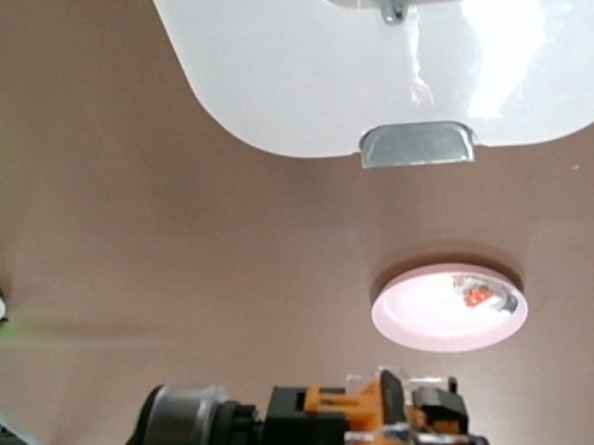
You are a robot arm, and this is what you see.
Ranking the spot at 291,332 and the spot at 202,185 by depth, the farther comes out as the spot at 291,332.
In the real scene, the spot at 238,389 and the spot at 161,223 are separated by 42 cm, point to point.
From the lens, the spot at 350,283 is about 77 cm away.
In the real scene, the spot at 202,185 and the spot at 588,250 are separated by 40 cm, point to point.
